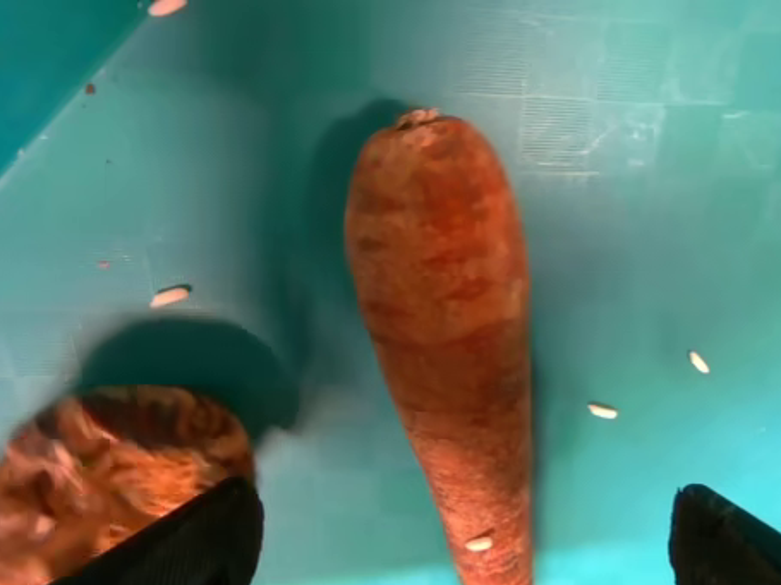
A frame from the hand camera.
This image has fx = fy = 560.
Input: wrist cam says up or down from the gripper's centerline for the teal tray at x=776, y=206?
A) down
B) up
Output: B
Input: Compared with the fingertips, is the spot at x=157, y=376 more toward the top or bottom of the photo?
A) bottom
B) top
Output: B
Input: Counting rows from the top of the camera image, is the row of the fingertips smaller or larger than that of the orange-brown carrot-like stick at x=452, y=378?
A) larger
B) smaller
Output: A
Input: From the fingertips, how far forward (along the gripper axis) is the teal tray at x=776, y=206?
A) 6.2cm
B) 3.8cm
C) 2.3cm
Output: B
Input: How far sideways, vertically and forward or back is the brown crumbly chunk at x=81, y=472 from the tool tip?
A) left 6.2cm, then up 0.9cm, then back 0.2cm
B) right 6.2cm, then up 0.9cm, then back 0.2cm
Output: A
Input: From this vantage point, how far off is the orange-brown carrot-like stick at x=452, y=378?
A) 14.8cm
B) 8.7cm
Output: B
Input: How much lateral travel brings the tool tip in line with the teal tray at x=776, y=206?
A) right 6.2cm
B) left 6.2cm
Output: A
